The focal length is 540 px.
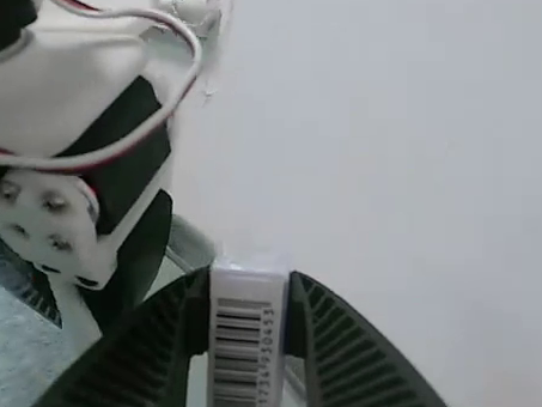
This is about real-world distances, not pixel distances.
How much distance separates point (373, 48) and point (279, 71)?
0.320 ft

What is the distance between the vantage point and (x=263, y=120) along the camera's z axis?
505 mm

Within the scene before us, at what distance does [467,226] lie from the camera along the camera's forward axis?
39.2cm

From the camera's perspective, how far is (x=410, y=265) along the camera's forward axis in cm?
42.3

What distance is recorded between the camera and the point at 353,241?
1.493ft

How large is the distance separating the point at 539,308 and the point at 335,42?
0.256 metres

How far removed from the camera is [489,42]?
369 mm

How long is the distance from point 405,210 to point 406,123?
0.221 feet

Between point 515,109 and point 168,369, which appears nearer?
point 168,369

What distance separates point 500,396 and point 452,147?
0.593 ft

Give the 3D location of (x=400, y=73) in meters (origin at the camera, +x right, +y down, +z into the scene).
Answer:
(0.101, -0.101, 0.414)

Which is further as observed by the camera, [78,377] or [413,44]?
[413,44]

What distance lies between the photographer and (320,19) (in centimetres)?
45.6

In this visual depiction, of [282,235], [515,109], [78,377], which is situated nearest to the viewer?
[78,377]

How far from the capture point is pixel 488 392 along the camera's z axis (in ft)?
1.292

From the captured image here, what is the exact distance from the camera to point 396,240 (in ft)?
1.407

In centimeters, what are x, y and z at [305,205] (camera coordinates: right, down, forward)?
(3.1, 0.2, 48.4)

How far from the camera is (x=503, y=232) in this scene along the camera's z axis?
0.376 metres

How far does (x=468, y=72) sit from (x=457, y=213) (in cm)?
10.3

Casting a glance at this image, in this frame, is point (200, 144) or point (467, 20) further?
point (200, 144)

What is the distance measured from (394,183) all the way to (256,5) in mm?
216

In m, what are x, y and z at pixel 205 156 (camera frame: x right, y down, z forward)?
(-0.068, -0.049, 0.560)

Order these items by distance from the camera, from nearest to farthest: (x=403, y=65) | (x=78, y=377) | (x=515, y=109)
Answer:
(x=78, y=377), (x=515, y=109), (x=403, y=65)
